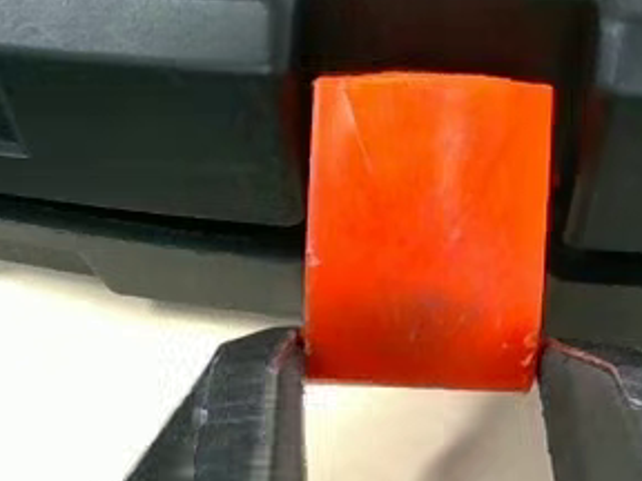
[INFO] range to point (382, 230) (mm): 100
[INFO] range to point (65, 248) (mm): 147
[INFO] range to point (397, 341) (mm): 101
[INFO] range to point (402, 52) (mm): 104
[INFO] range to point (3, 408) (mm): 149
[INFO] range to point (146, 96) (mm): 109
